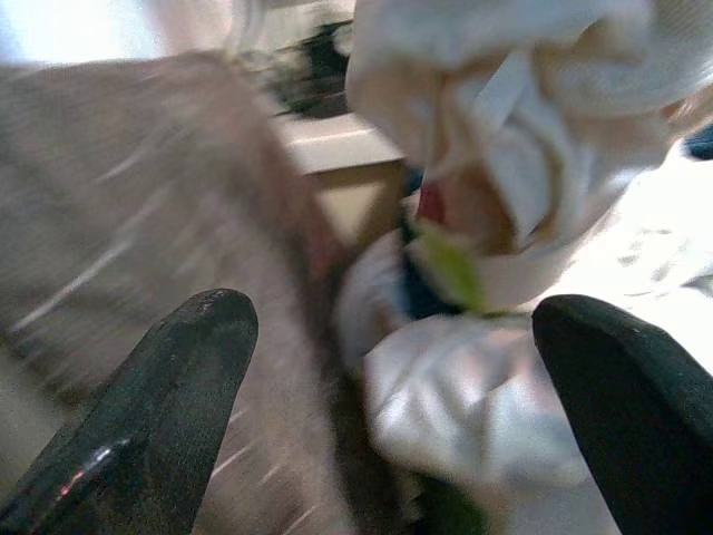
Query: Estimate the distance from the camera to point <623, 294>. Give it in cm. Format: JSON
Result: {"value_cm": 23.0}
Query: Estimate the distance from the camera to point <295, 470>. Give it in cm. Format: JSON
Result: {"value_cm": 21.1}
Query: Estimate the distance from the camera to point <476, 493>. Give it in cm. Format: JSON
Result: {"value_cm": 19.4}
Query: Estimate the distance from the camera to point <556, 310>. Give it in cm. Format: JSON
Result: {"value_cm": 9.4}
Query: Estimate the distance from the camera to point <498, 346>. Give it in cm. Format: JSON
Result: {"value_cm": 20.3}
Query: Estimate the distance from the camera to point <8, 166>. Give it in cm. Format: JSON
Result: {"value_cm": 13.5}
Query: If I'm looking through this camera, how far away is point <363, 258> in cm? Format: JSON
Result: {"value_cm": 36.4}
Query: Calculate the distance from point <363, 258> to point <476, 493>. Give it in cm. Format: JSON
Result: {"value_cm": 20.6}
